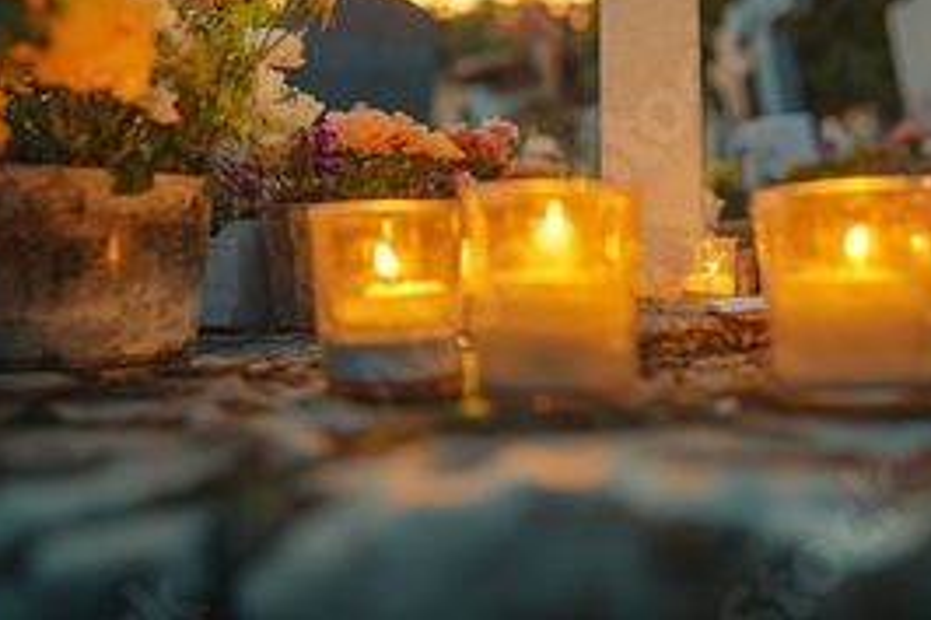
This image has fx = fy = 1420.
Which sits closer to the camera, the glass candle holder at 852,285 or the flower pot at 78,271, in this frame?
The glass candle holder.

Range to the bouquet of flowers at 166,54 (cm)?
Around 73.0 centimeters.

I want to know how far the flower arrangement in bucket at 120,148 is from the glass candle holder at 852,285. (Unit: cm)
Around 37.4 centimeters.

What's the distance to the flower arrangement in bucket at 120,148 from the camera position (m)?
Around 0.710 meters.

